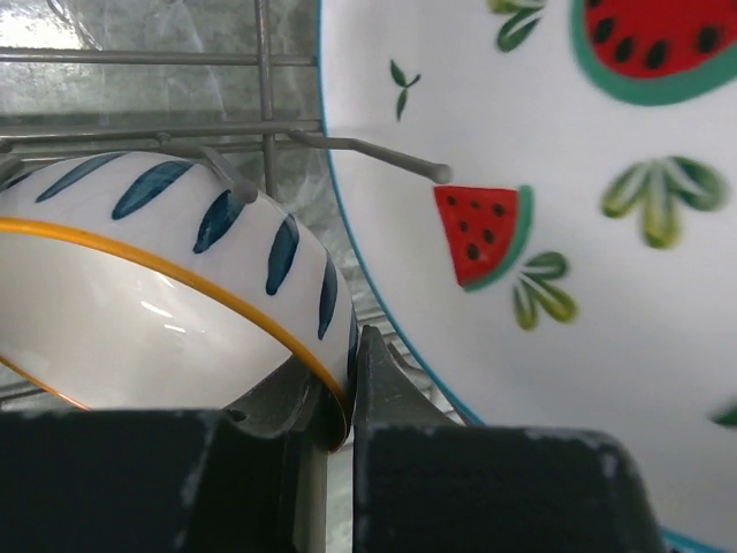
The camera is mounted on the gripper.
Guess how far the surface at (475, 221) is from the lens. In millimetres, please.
130 millimetres.

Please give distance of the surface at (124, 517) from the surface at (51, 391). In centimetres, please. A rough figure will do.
15 centimetres.

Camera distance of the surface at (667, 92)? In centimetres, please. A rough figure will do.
8 centimetres.

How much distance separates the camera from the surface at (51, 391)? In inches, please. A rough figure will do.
6 inches.

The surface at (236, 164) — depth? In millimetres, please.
195 millimetres.

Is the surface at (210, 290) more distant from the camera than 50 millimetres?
Yes.

